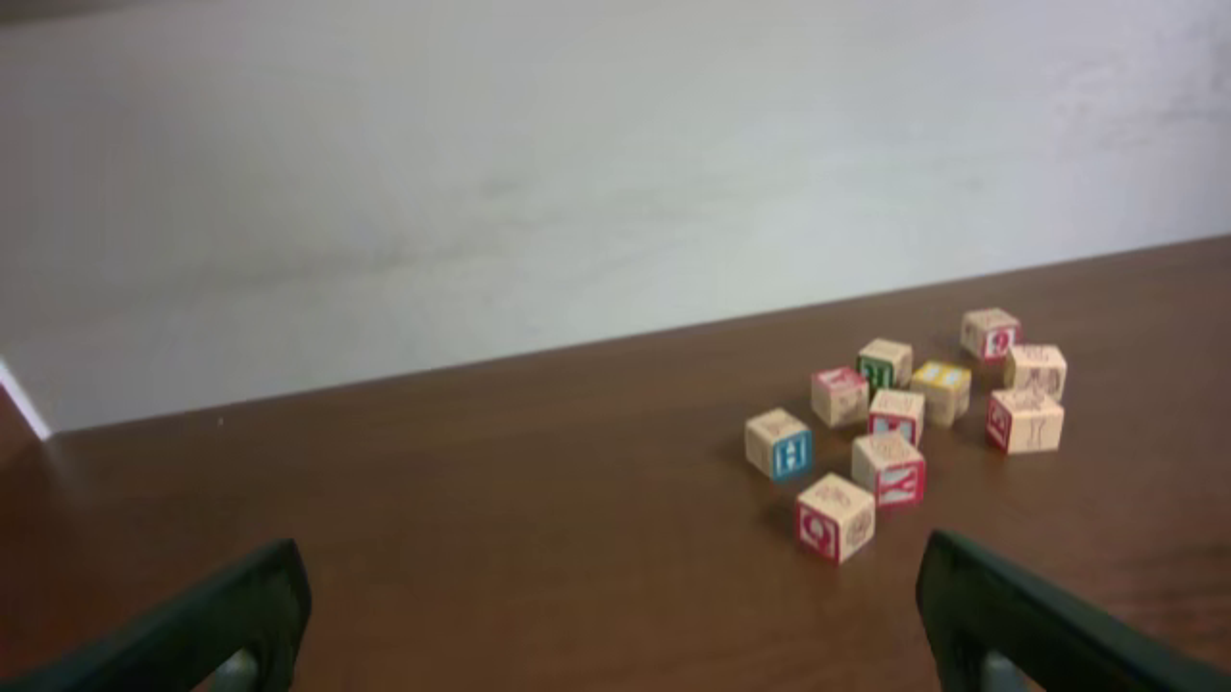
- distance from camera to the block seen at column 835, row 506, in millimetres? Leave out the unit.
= 337
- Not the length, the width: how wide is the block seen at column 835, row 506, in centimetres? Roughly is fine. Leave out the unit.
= 5
